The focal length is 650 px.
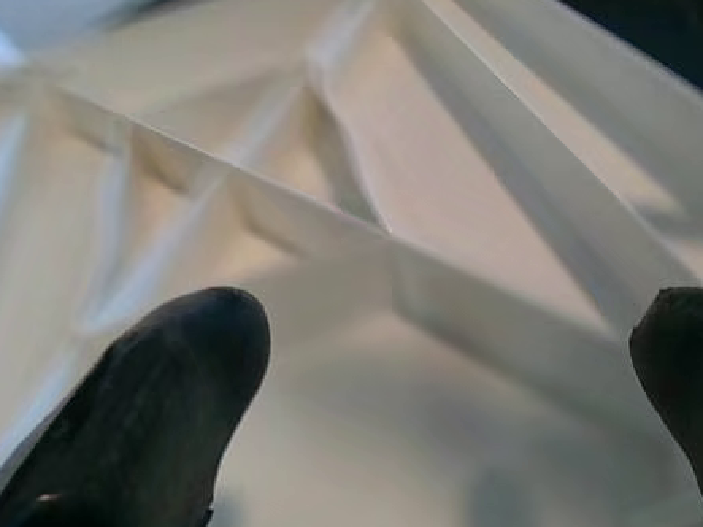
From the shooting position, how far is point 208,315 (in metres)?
0.09

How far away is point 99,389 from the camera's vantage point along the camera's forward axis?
6.9 cm

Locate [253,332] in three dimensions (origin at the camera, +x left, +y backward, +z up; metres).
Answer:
(0.015, -0.100, -0.011)

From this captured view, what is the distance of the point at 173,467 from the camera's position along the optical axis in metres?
0.07

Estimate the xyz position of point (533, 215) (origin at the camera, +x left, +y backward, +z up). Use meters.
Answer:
(-0.063, -0.215, 0.017)

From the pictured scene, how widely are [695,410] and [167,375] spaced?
6.9cm

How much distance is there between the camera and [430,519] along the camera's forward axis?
15.5 cm

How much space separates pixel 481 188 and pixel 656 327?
0.475 feet

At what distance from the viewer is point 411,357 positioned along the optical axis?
20.0 cm

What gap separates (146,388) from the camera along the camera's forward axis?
0.229ft

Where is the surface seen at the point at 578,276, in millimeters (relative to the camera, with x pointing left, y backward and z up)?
(-70, -193, -4)

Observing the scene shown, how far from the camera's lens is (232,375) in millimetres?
94

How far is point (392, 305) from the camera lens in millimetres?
215

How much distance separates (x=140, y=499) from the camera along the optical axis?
0.07 meters
